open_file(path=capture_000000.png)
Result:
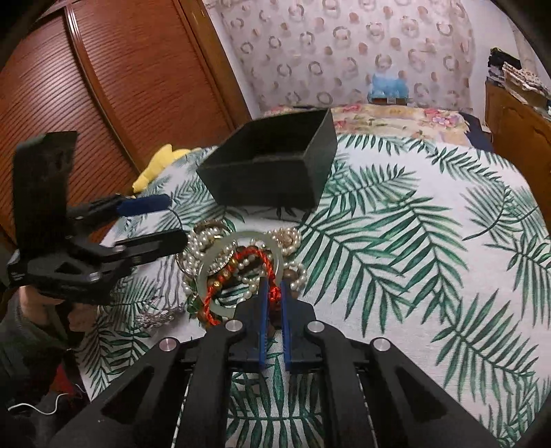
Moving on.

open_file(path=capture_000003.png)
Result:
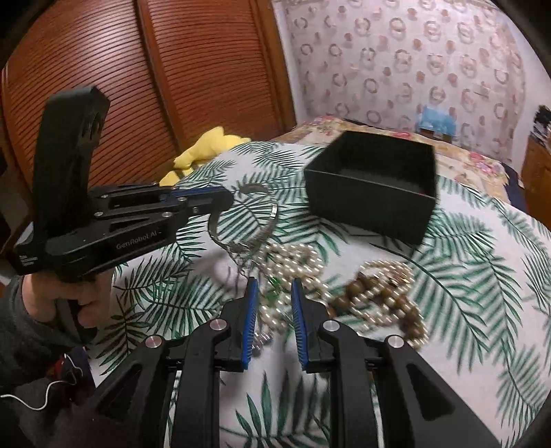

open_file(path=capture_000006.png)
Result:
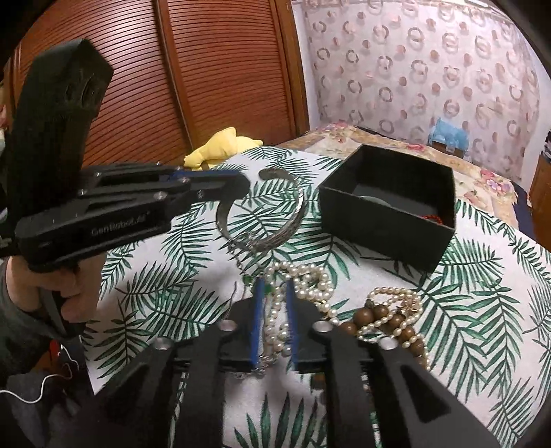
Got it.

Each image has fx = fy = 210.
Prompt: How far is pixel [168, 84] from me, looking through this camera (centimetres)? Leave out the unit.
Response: 66.8

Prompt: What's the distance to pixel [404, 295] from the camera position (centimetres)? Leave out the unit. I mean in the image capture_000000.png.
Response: 11.8

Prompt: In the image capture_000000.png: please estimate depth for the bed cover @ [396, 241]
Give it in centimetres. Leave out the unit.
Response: 14.7

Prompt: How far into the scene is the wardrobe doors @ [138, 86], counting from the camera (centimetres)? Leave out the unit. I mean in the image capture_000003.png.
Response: 59.8

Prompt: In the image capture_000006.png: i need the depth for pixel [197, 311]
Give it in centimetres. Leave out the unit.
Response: 17.7

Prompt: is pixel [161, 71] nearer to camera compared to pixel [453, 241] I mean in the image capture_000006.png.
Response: no

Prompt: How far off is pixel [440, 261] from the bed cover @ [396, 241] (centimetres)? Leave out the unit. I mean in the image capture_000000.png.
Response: 4.1

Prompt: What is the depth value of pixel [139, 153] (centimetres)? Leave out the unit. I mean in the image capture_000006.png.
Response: 71.9

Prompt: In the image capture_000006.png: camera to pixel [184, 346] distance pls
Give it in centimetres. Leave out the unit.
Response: 6.9

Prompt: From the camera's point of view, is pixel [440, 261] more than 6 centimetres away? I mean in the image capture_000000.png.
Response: yes

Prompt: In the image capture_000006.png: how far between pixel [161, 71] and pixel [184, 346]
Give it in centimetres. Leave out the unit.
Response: 101.6

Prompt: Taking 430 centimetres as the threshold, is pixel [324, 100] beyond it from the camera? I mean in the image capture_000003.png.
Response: no

